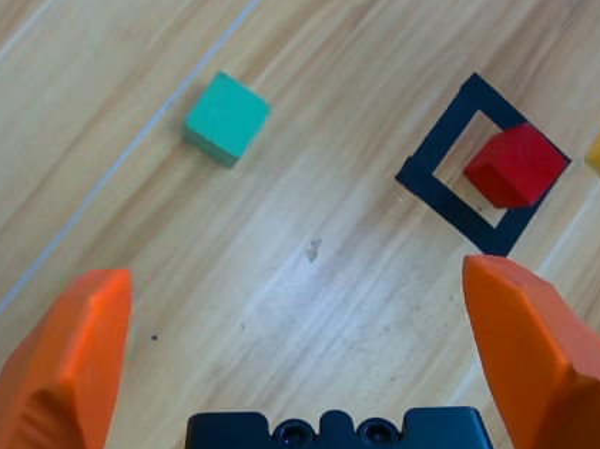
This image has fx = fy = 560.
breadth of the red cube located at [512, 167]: 5.5 cm
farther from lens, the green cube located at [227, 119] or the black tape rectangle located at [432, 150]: the black tape rectangle
